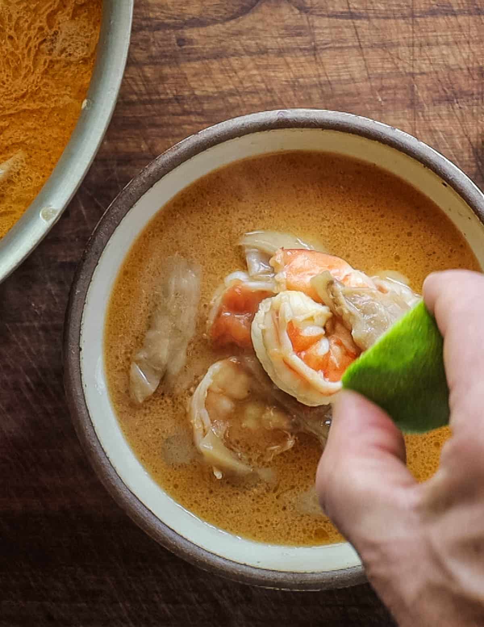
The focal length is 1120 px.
breadth of the lime wedge at <405, 373> = 1.2 inches
the shrimp at <236, 421> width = 1.2 inches
